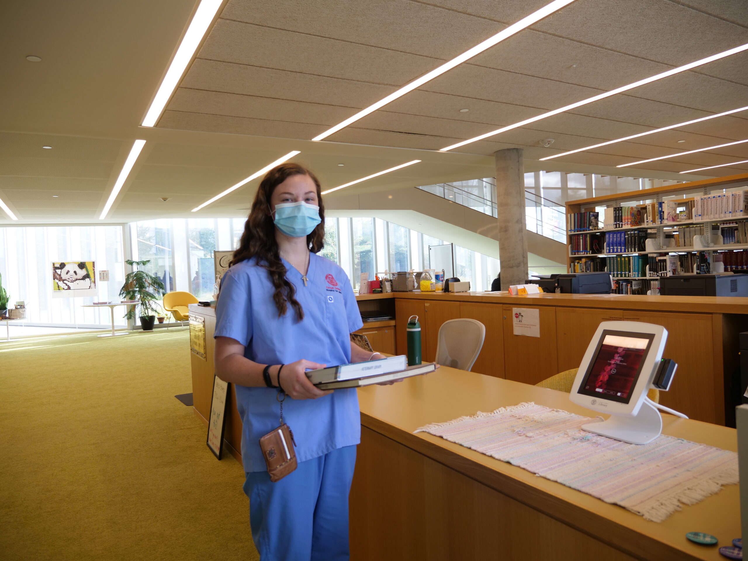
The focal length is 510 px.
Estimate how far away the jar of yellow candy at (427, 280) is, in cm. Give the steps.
Endpoints: (427, 269), (427, 291)
Real size ~ 26.1 cm
Apparent size = 291 - 269 = 22 px
Distance from the camera = focal length * real size / apparent size = 510 * 26.1 / 22 = 605.0 cm
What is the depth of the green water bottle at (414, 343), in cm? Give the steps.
Endpoints: (413, 315), (414, 365)
Real size ~ 27.3 cm
Apparent size = sqrt((414 - 413)**2 + (365 - 315)**2) = 50 px
Distance from the camera = focal length * real size / apparent size = 510 * 27.3 / 50 = 278.5 cm
